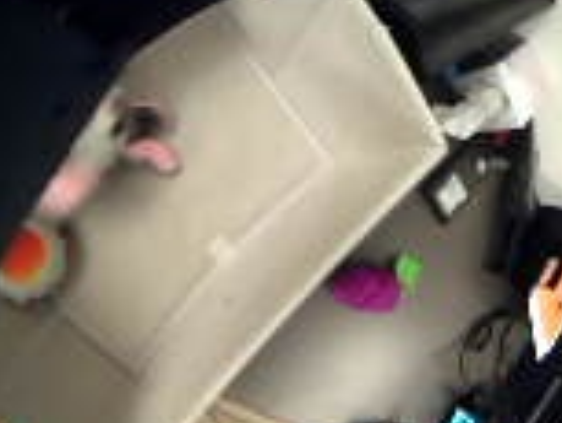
Query: Is point (372, 296) more remote from the camera than point (343, 399)?
[a] Yes
[b] No
Result: b
Query: What's the camera depth reading for point (332, 340)?
[a] 568 mm
[b] 397 mm
Result: b
Query: What's the z-distance of point (262, 79) from the camera?
[a] 190 mm
[b] 119 mm
[c] 304 mm
[d] 74 mm
Result: c
Query: Guess how far point (512, 218) is from the lens.
[a] 96 mm
[b] 209 mm
[c] 453 mm
[d] 44 mm
Result: c
